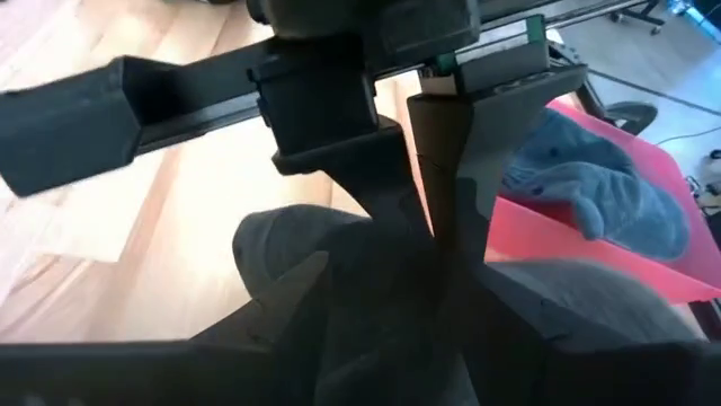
What's the distance to the surface at column 404, row 190 from the camera position in cm? Number only.

10.6

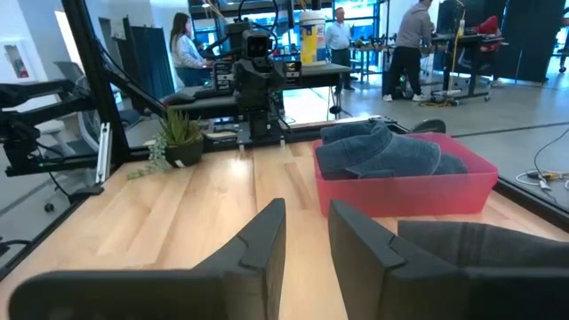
What's the distance to the surface at column 566, row 96 from the camera position in cm? Number only.

365.0

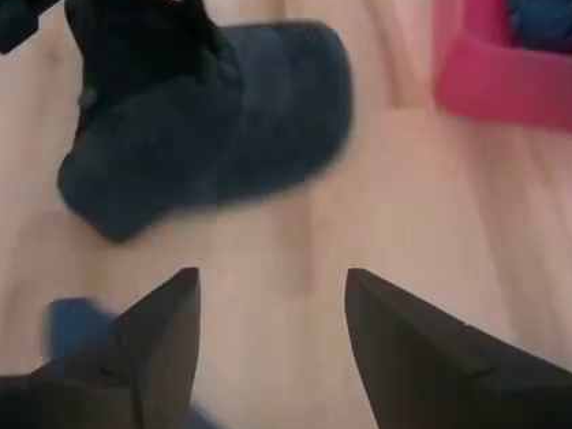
What's the distance to the surface at column 404, row 108 from the camera position in cm? Number only.

34.0

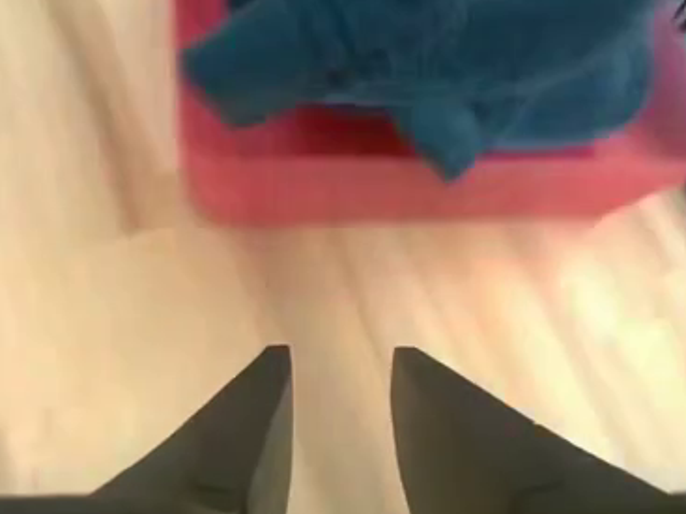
What's the distance to the surface at column 212, row 402 from the camera position in cm? Number only.

7.9

